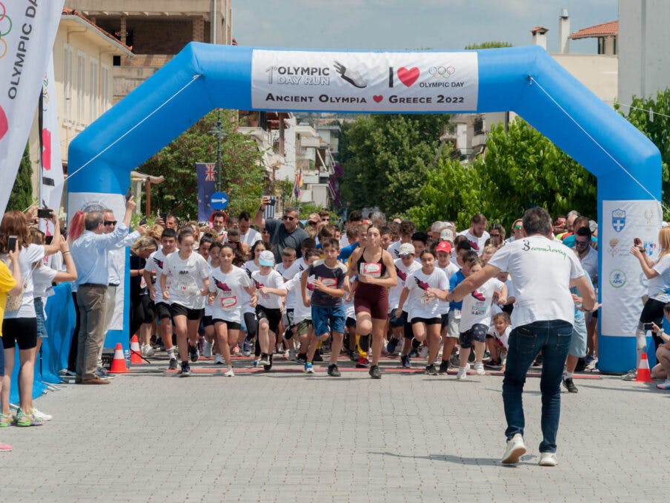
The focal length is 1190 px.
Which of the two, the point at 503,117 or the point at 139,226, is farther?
the point at 503,117

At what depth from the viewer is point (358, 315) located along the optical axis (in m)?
14.6

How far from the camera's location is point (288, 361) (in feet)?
54.5

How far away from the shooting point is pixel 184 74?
15382 mm

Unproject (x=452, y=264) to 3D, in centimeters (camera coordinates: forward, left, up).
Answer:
(1565, -155, -18)

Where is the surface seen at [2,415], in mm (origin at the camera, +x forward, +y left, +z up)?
(10491, 2931, -1444)

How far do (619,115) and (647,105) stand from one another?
2403 centimetres

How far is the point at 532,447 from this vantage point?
374 inches

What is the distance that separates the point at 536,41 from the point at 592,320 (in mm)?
57247

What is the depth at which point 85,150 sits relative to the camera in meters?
15.2

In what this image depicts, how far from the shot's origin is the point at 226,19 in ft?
207

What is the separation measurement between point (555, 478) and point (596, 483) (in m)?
0.30

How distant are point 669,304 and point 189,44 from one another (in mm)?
7020

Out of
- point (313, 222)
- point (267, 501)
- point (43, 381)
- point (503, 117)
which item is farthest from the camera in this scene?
point (503, 117)

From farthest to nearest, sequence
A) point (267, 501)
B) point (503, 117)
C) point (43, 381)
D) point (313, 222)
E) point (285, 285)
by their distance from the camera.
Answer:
point (503, 117), point (313, 222), point (285, 285), point (43, 381), point (267, 501)

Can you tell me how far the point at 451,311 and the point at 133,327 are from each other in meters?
4.51

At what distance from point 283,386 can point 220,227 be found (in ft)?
21.9

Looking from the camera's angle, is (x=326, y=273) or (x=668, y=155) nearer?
(x=326, y=273)

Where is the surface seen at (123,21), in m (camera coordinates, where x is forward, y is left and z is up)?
(56.14, 9.98, 10.87)

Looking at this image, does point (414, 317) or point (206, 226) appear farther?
point (206, 226)

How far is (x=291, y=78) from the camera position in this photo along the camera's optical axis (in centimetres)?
1568

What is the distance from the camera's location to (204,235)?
1730cm

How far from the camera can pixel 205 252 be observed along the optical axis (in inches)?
672
